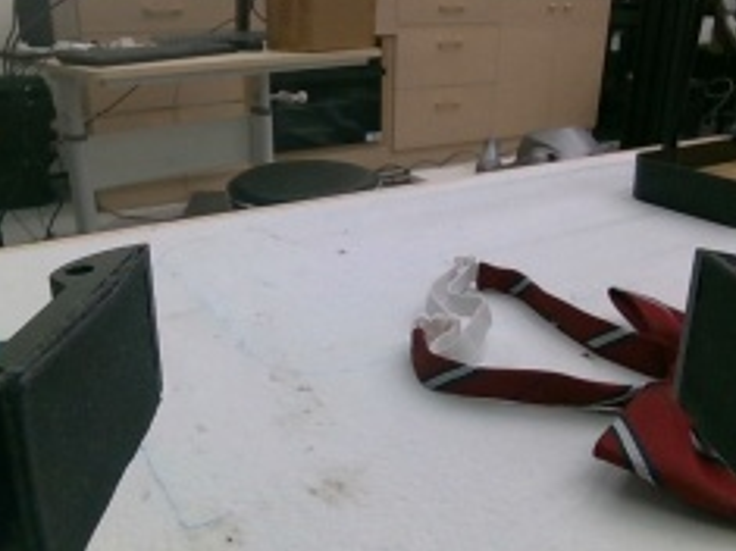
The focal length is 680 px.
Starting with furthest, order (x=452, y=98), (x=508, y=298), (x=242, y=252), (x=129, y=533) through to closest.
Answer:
(x=452, y=98)
(x=242, y=252)
(x=508, y=298)
(x=129, y=533)

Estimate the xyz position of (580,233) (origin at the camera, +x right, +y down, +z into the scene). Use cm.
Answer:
(12.9, -2.6, 41.5)

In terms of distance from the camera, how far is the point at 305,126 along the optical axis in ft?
9.156

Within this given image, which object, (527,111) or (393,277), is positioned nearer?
(393,277)

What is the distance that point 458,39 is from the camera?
9.625 ft

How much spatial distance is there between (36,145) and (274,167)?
125.5cm

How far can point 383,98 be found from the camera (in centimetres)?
288.3

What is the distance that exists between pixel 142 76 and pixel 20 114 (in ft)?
3.800

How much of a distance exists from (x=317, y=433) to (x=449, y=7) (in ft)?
9.554

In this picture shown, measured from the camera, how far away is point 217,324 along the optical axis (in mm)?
298

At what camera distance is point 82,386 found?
0.077 m

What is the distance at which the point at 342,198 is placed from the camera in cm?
47.4

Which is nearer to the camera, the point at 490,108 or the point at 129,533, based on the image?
the point at 129,533

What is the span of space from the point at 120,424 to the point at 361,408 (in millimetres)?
156

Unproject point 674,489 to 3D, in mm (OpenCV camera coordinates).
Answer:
(84, 58, 189)

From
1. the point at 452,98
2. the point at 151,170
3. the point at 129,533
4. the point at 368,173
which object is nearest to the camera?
the point at 129,533

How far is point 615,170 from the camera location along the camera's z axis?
0.555m

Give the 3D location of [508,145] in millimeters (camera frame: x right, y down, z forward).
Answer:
(666, -618, 3225)

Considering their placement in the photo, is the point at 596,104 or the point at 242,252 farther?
the point at 596,104

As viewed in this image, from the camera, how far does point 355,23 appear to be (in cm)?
169.7

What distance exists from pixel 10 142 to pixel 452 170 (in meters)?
1.703

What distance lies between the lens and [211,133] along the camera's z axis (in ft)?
6.467

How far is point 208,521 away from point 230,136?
193.8 cm
